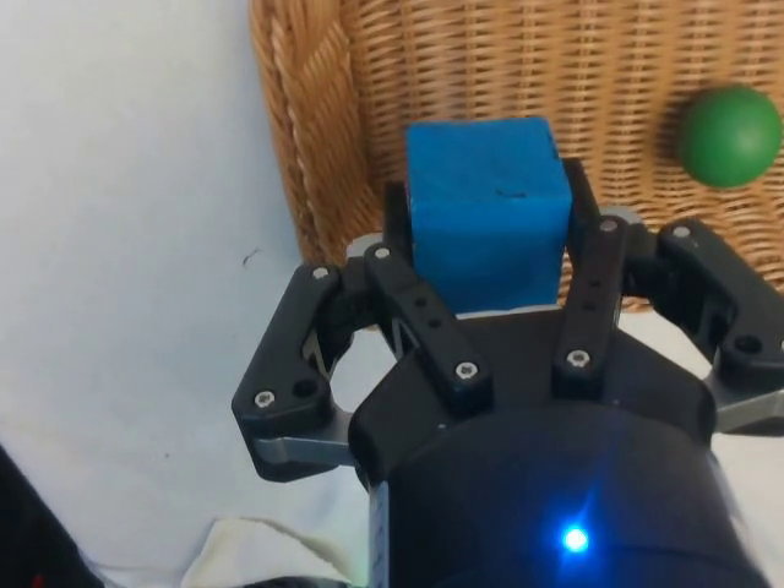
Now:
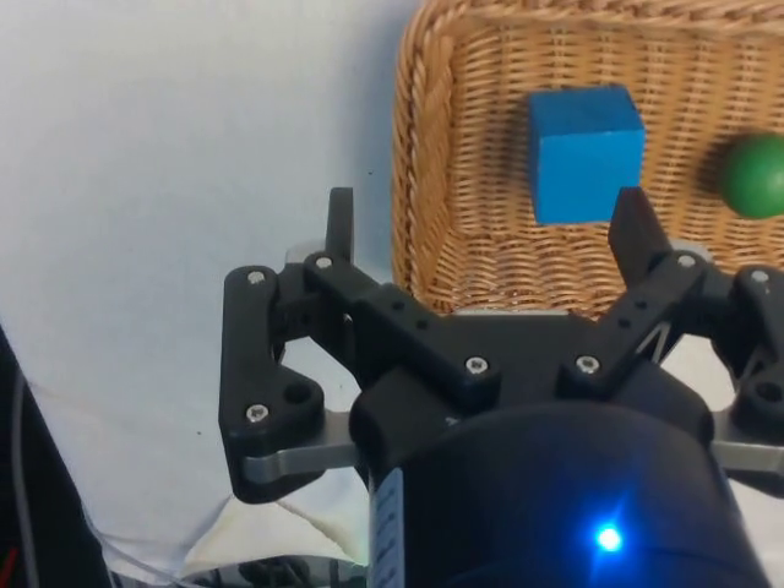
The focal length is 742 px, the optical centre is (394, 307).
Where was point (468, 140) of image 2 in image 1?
[382, 109]
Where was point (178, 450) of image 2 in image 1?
[151, 474]
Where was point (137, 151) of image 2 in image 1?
[24, 161]
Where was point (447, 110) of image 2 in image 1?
[348, 76]
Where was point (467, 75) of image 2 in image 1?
[364, 31]
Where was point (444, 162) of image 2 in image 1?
[355, 137]
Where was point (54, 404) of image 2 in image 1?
[13, 436]
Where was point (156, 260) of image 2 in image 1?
[75, 278]
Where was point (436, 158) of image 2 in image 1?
[341, 135]
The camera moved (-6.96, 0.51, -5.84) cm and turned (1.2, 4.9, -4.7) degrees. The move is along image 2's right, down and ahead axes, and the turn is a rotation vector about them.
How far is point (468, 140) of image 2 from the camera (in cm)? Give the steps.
Same point in image 1: (382, 109)
Lens distortion: small
With the camera's turn undone = (382, 109) rotated by (-1.2, -4.9, 4.7) degrees = (334, 122)
Parallax in x = 334 − 468 = -134 px
Pixels from centre = 334 − 394 = -60 px
Depth = (focal length × move right − pixels from centre × move ahead) / parallax = (742 × (-6.96) − (-60) × (-5.84)) / (-134) = (-5164.32 − 350.4) / (-134) = -5514.72 / (-134) = 41.2 cm
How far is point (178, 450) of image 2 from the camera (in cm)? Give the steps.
Same point in image 1: (151, 474)
Lens distortion: small
With the camera's turn undone = (151, 474) rotated by (-1.2, -4.9, 4.7) degrees = (63, 472)
Parallax in x = 63 − 178 = -115 px
Pixels from centre = 63 − 394 = -331 px
Depth = (focal length × move right − pixels from centre × move ahead) / parallax = (742 × (-6.96) − (-331) × (-5.84)) / (-115) = (-5164.32 − 1933.04) / (-115) = -7097.36 / (-115) = 61.7 cm
